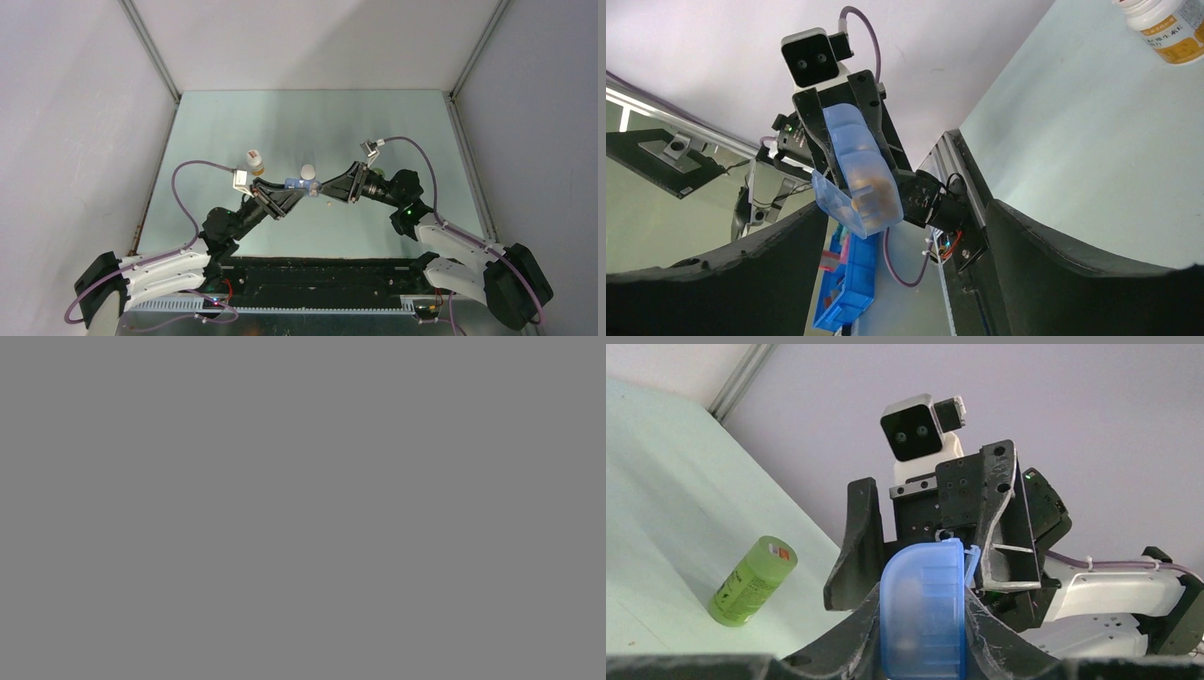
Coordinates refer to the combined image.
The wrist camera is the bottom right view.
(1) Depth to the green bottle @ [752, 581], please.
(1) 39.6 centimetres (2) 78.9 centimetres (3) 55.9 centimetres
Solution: (1) 39.6 centimetres
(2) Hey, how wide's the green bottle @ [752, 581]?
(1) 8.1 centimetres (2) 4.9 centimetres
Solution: (2) 4.9 centimetres
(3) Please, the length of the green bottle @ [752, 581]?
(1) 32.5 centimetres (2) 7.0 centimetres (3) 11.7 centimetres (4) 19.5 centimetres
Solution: (3) 11.7 centimetres
